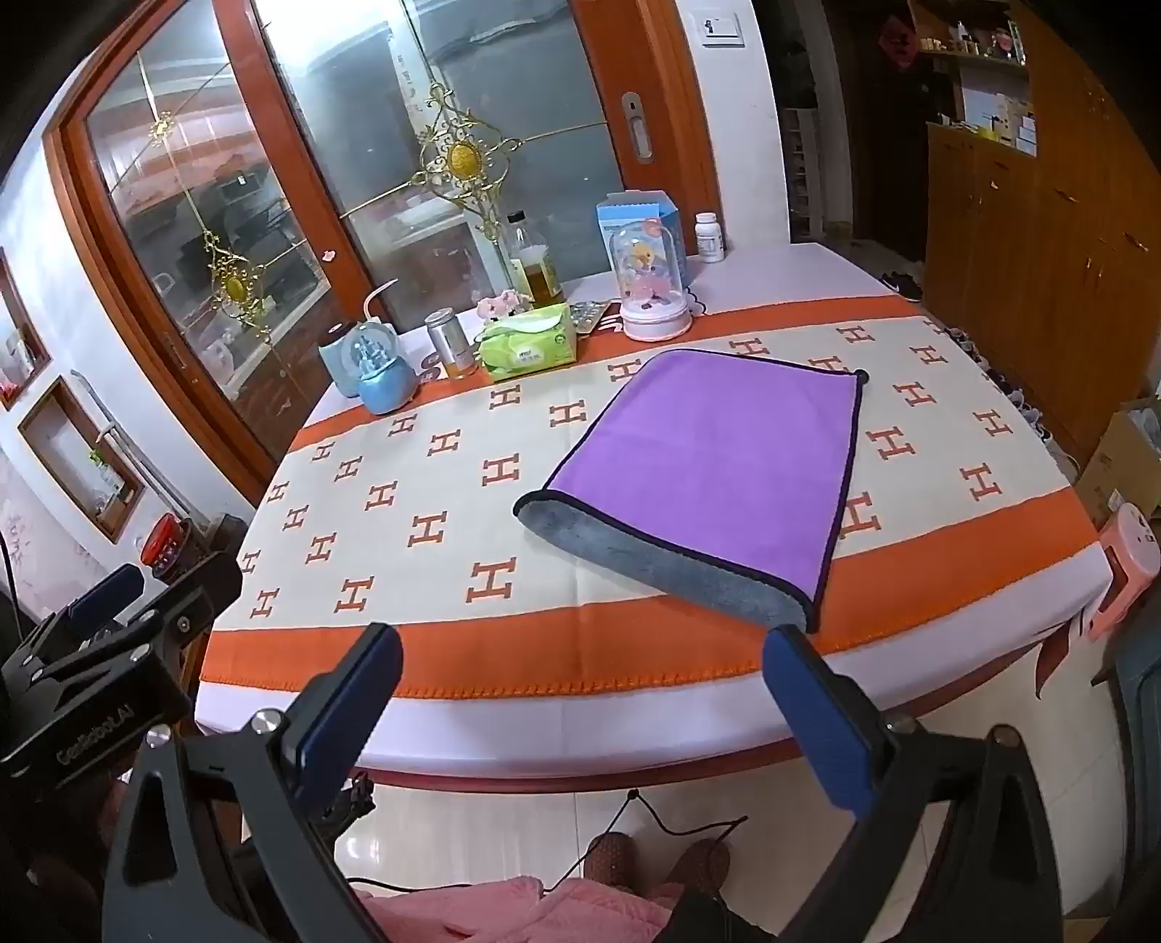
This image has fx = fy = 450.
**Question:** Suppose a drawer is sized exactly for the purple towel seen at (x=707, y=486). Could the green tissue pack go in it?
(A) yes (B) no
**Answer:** (A) yes

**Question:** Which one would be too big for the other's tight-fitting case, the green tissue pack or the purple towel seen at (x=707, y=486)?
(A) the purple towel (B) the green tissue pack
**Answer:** (A) the purple towel

